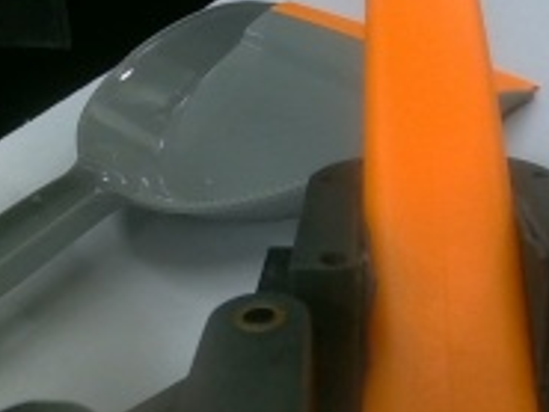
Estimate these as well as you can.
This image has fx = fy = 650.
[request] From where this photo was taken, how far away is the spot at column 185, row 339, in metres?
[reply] 0.229 metres
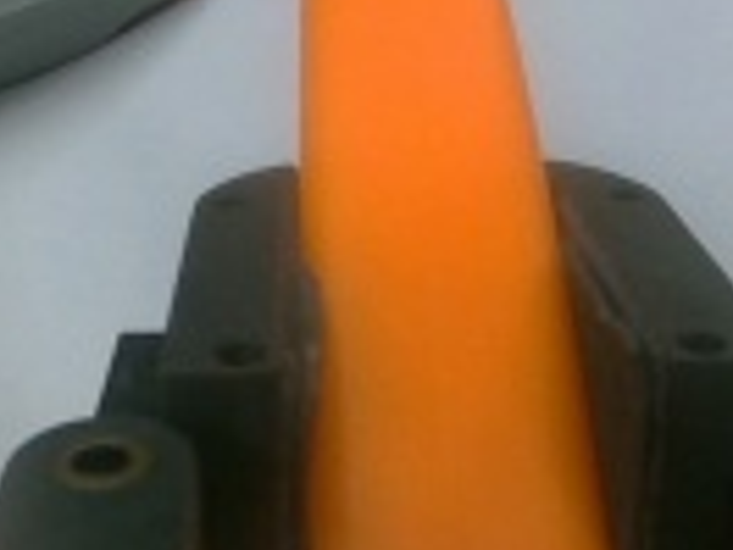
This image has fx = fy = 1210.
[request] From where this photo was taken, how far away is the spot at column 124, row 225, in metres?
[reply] 0.267 metres
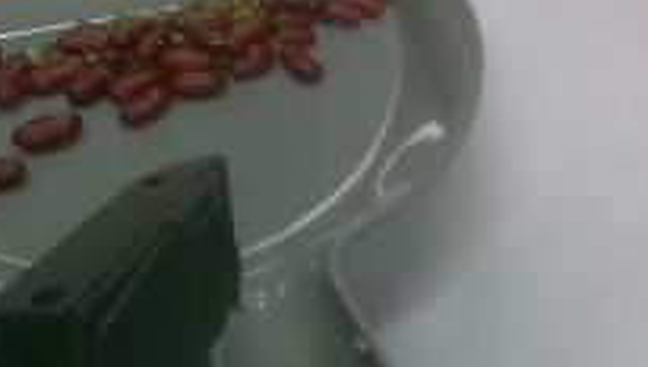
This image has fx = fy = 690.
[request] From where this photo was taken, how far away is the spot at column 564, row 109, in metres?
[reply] 0.216 metres
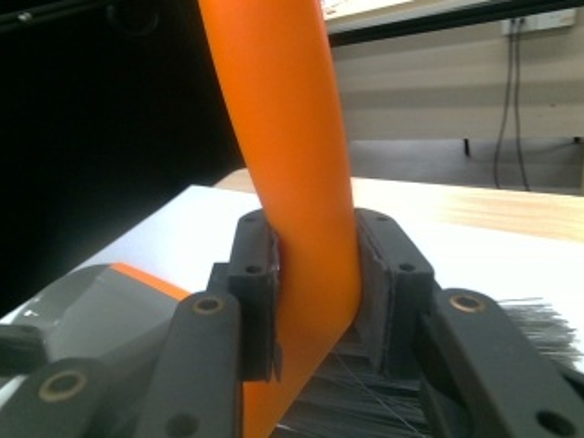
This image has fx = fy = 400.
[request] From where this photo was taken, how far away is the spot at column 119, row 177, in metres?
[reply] 1.283 metres
